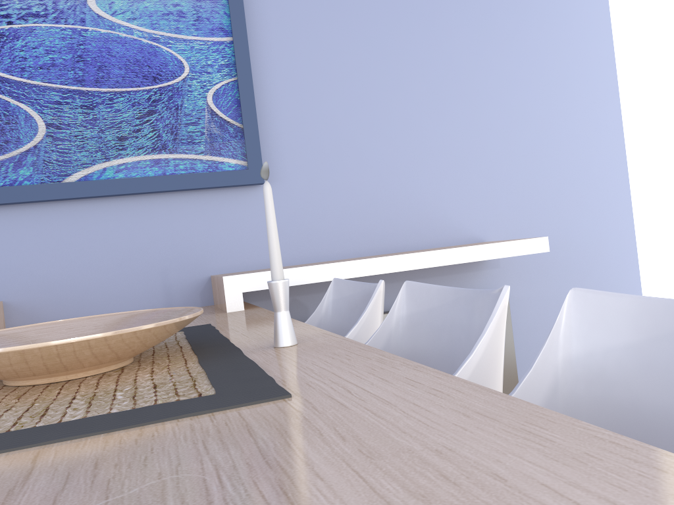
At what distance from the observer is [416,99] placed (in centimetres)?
270

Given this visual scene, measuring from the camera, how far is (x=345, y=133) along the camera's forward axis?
259cm

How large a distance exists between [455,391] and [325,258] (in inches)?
75.8

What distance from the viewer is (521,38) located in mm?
2873

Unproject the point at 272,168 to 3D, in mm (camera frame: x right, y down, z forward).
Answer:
(-273, -358, 2487)

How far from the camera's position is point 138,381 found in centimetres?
90

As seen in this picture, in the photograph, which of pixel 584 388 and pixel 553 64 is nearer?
pixel 584 388

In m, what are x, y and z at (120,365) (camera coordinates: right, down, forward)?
(-0.38, 0.20, 1.04)

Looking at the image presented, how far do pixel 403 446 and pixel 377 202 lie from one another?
7.16 feet

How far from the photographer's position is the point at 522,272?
2836mm

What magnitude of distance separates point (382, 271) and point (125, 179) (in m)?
1.05

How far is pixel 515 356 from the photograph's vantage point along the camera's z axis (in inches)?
111

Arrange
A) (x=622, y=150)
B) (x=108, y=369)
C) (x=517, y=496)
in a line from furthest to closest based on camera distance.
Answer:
1. (x=622, y=150)
2. (x=108, y=369)
3. (x=517, y=496)

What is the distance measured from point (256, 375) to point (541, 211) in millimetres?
2367

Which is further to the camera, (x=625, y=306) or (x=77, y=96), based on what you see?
(x=77, y=96)

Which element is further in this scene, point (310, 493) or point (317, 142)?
point (317, 142)

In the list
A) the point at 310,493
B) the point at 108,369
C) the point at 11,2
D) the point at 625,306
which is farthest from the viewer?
the point at 11,2

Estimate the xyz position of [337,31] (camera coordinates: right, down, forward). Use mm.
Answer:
(4, -981, 2592)

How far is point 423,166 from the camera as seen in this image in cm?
270

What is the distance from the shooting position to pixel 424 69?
271 centimetres

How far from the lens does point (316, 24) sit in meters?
2.56

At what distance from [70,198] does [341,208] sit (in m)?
1.09

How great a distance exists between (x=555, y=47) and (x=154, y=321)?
8.33 ft
